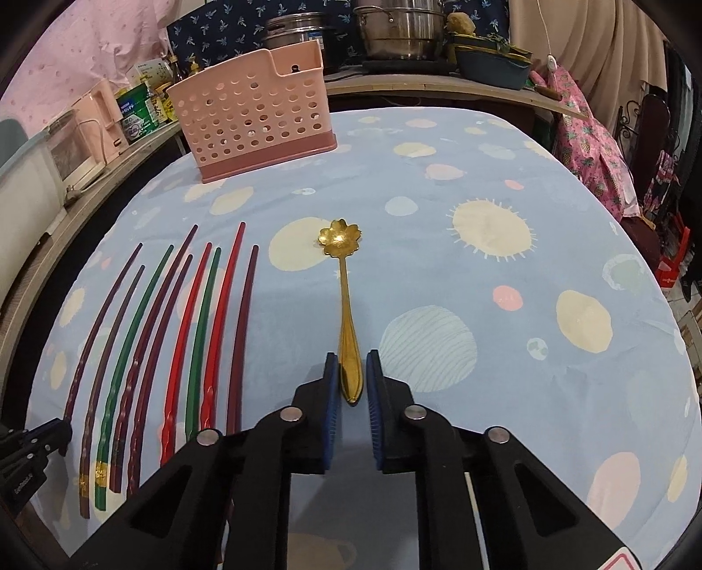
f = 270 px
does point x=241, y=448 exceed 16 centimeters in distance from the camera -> no
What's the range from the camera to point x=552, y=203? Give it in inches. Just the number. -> 7.4
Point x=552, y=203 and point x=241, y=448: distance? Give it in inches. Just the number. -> 10.9
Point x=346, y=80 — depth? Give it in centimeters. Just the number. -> 53.6
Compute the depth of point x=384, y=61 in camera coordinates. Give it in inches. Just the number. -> 21.8
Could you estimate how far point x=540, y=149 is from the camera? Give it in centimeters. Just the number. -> 26.6
